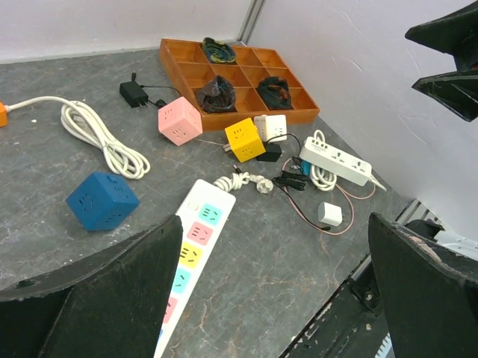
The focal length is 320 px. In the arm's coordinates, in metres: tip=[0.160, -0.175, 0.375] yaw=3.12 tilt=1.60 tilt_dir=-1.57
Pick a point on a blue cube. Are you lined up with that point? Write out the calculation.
Blue cube: at (101, 201)
Where the gripper would land if lowered vertically: below the picture
Error right in the picture ≈ -0.128 m
Error up in the picture ≈ 0.181 m
Picture right, in the arm's axes = (cos(yaw), sin(yaw)) = (cos(3.12), sin(3.12)) = (-1.000, 0.022)
Picture up, in the arm's axes = (-sin(yaw), cos(yaw)) = (-0.022, -1.000)
Move = error right * picture right + error up * picture up = -0.128 * (-1.000, 0.022) + 0.181 * (-0.022, -1.000) = (0.124, -0.184) m
Target = tip + move = (0.160, -0.175) + (0.124, -0.184) = (0.284, -0.359) m
Length of the move = sqrt(0.124^2 + (-0.184)^2) = 0.222 m
Lined up (within 0.02 m)? 0.222 >= 0.02, so no
